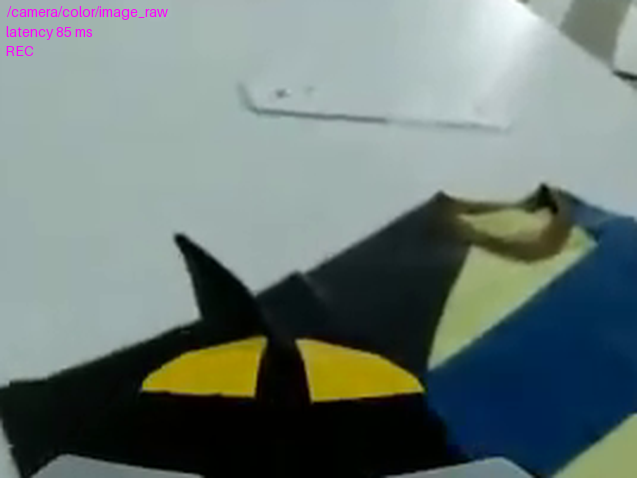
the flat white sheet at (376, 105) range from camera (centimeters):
45
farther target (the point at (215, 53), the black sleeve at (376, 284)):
point at (215, 53)
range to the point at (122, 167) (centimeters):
31
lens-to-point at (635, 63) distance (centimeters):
368
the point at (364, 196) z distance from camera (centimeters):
36
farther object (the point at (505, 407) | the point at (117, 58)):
point at (117, 58)
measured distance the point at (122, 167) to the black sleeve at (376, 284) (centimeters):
18
